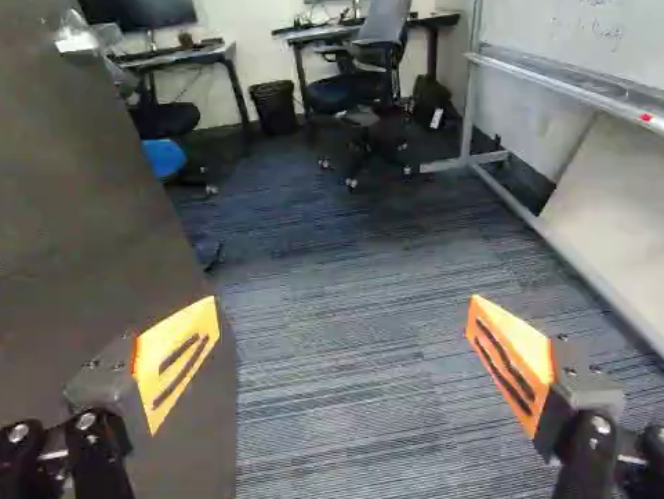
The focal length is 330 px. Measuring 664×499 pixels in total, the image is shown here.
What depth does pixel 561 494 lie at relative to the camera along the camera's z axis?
0.09m

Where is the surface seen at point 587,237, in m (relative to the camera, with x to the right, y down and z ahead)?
(0.964, -0.048, 1.214)

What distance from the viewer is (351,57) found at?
2005mm

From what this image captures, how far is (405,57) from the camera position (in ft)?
9.14

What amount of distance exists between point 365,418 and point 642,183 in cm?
110.7

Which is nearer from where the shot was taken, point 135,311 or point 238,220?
point 135,311

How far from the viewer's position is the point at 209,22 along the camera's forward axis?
2.50m

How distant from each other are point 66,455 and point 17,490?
0.01m

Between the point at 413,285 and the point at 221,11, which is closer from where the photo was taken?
the point at 413,285

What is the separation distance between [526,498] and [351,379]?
1.690 feet

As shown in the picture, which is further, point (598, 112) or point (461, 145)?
point (461, 145)

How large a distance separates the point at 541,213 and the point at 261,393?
54.45 inches

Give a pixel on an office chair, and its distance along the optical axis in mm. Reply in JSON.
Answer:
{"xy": [388, 11], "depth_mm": 1655}

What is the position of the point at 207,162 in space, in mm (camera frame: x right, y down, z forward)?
(-993, -697, 2581)

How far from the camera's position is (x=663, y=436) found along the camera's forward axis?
10.0 cm

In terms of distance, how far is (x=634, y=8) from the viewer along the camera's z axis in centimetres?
75.1

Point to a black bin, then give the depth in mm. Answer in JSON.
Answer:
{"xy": [275, 107], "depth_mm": 2735}

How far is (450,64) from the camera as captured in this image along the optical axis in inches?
98.75

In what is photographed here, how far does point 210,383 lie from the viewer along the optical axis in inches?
35.25

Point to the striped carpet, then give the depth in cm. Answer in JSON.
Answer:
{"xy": [325, 245], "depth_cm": 159.4}
